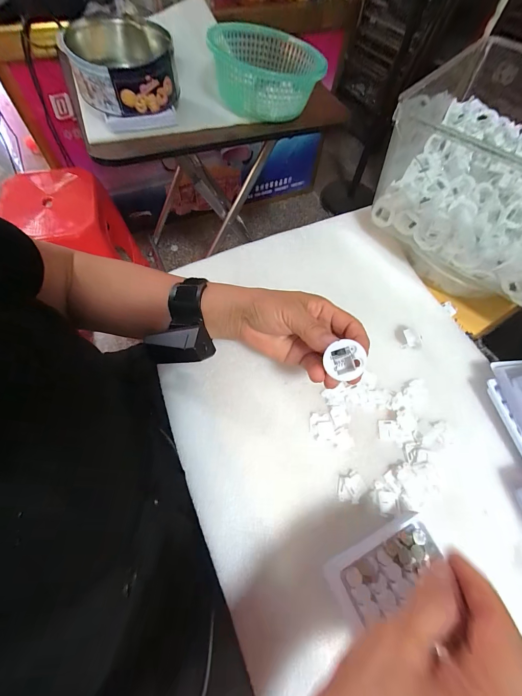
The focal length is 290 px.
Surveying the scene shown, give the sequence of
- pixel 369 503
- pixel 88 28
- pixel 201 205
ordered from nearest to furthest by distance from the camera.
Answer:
pixel 369 503
pixel 88 28
pixel 201 205

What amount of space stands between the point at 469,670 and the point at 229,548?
0.579 ft

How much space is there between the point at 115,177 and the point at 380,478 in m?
1.661

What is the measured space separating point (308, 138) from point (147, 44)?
898 millimetres

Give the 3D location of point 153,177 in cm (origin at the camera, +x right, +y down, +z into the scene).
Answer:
(-51.1, -80.9, 136.6)

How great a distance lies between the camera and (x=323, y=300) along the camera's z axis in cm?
27.4

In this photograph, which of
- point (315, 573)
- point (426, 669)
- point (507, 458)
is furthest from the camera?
point (507, 458)

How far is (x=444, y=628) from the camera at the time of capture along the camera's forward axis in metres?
0.150

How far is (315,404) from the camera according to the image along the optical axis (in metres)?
0.310

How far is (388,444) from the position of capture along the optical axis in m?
0.296

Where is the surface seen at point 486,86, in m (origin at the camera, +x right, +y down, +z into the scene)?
(0.347, -0.403, 0.443)

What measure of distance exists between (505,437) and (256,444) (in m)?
0.270

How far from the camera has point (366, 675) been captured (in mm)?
140

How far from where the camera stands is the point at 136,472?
366mm

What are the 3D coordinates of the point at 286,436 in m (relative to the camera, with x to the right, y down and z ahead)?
(0.026, 0.090, 0.294)

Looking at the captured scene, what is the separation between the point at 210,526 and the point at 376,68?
2875 mm

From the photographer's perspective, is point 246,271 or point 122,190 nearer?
point 246,271

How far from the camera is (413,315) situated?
1.220ft

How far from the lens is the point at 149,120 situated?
566mm

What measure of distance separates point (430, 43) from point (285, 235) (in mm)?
1804

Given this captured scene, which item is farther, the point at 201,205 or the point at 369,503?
the point at 201,205

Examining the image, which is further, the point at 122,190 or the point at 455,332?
the point at 122,190

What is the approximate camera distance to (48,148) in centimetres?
99.7
